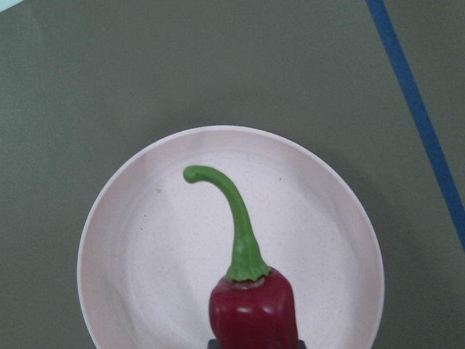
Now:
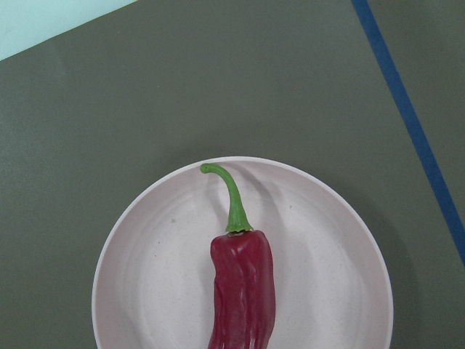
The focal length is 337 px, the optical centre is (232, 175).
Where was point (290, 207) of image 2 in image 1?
[281, 179]
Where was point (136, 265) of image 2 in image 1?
[122, 238]
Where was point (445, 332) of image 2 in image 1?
[437, 307]
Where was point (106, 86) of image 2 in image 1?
[87, 50]
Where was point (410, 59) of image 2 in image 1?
[413, 20]
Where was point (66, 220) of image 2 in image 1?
[50, 193]
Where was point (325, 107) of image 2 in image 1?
[319, 72]
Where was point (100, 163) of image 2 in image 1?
[83, 134]
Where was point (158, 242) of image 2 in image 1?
[144, 215]
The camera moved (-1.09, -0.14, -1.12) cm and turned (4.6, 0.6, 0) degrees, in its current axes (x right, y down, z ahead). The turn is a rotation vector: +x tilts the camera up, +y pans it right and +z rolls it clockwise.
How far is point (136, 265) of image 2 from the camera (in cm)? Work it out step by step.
Match in image 1: (122, 238)
Lens distortion: small
Without the rotation = (122, 238) rotated by (-4.6, -0.6, 0) degrees = (116, 267)
Parallax in x = 116 - 136 = -20 px
Pixels from centre = 116 - 232 = -116 px
Depth = (focal length * move right - pixels from centre * move ahead) / parallax = (337 * (-1.09) - (-116) * (-1.12)) / (-20) = (-367.33 - 129.92) / (-20) = -497.25 / (-20) = 24.9 cm
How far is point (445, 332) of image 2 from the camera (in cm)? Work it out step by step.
Match in image 1: (437, 307)
Lens distortion: small
Without the rotation = (437, 307) rotated by (-4.6, -0.6, 0) degrees = (439, 338)
Parallax in x = 439 - 445 = -6 px, too small to triangulate
Estimated depth ~ 24.0 cm
